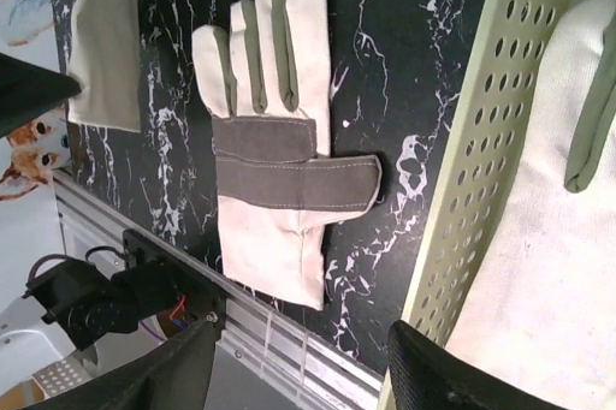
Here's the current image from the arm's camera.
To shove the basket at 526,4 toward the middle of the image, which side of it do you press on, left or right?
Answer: Right.
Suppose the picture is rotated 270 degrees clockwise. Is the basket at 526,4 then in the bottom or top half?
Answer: Top.
